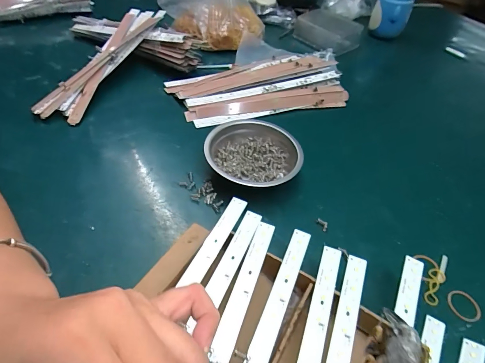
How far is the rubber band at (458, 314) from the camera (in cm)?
31.9
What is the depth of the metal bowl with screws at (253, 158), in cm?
41.7
